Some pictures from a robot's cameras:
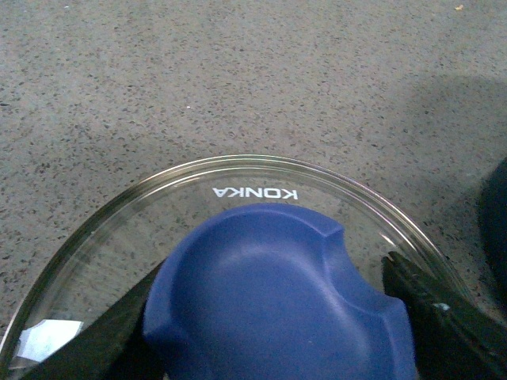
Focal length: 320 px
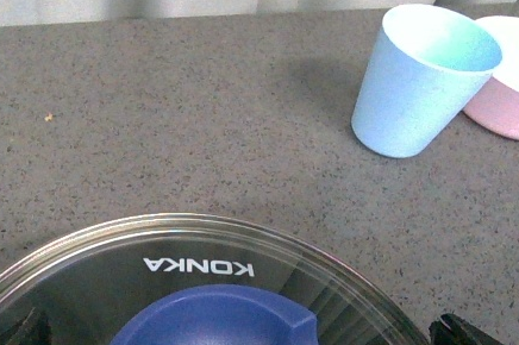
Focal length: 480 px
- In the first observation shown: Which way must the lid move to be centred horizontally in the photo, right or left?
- Right
